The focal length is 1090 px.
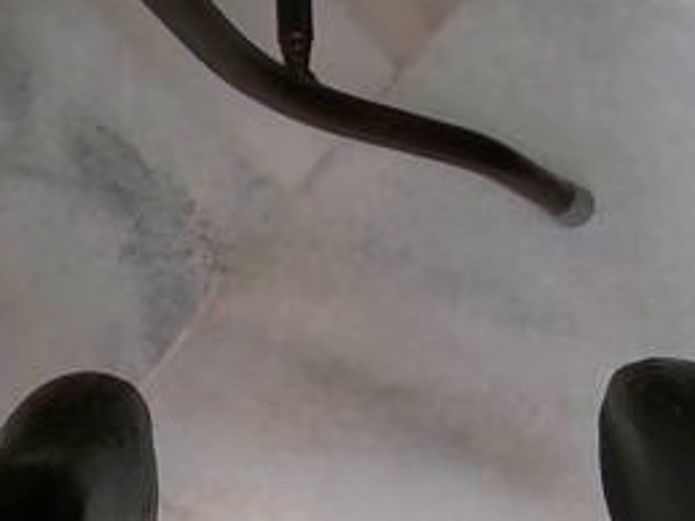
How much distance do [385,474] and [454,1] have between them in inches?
12.37

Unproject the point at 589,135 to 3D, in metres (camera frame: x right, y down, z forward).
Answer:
(0.158, -0.082, 0.733)

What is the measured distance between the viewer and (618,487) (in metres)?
0.101

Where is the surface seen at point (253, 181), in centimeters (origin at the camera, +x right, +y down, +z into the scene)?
(-5.9, -4.9, 67.6)

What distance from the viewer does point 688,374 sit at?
0.097m

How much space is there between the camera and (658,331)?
2.336 feet

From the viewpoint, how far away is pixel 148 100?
0.674 meters

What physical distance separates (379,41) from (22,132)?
0.235 meters

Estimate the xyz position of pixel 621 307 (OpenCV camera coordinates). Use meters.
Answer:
(0.175, 0.031, 0.710)

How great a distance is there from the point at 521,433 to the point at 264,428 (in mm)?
161

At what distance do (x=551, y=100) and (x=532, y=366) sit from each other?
178 mm

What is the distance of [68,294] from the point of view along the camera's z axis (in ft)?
2.092

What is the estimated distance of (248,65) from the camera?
0.495 meters

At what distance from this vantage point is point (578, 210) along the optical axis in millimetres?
706

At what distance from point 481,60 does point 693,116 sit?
0.500 ft

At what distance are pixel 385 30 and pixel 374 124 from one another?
0.169 meters

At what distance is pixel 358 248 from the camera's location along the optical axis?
680 millimetres

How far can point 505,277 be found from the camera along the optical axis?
2.285ft
